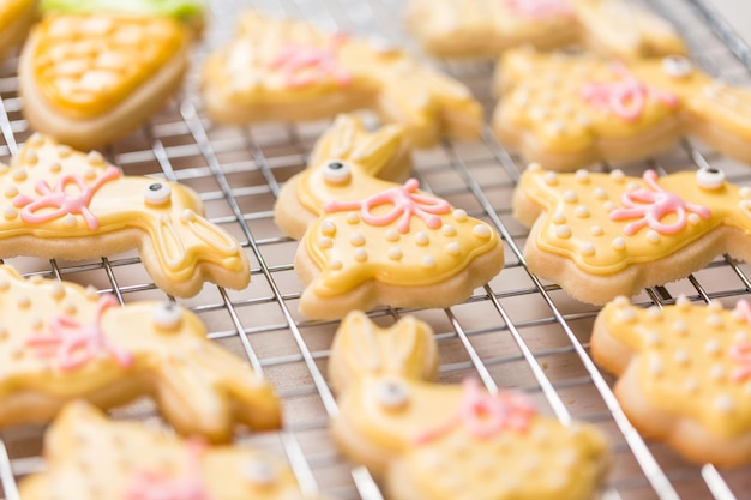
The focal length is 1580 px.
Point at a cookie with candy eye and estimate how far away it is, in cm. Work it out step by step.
Position in the image: (332, 80)
Opposite edges: (208, 61), (481, 107)
Span in pixels = sqrt((481 - 208)^2 + (107 - 61)^2) = 277 px
Real span ≈ 8.5 cm
Depth = focal length * real span / span in pixels = 1580 * 8.5 / 277 = 48.5 cm
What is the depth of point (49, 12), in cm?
49.3
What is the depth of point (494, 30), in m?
0.518
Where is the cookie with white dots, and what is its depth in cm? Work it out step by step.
Position in the image: (378, 234)
Opposite edges: (287, 186), (481, 284)
Span in pixels = sqrt((481 - 287)^2 + (284 - 186)^2) = 217 px
Real span ≈ 5.7 cm
Depth = focal length * real span / span in pixels = 1580 * 5.7 / 217 = 41.5 cm
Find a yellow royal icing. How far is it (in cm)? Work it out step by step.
Position in the image: (101, 58)
Opposite edges: (35, 76), (187, 34)
Span in pixels = sqrt((187 - 35)^2 + (76 - 34)^2) = 158 px
Real span ≈ 4.7 cm
Depth = focal length * real span / span in pixels = 1580 * 4.7 / 158 = 47.0 cm
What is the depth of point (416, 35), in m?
0.530
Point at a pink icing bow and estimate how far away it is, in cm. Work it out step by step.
Position in the image: (400, 206)
Opposite edges: (324, 206), (450, 208)
Span in pixels = sqrt((450 - 324)^2 + (208 - 206)^2) = 126 px
Real span ≈ 3.4 cm
Depth = focal length * real span / span in pixels = 1580 * 3.4 / 126 = 42.6 cm
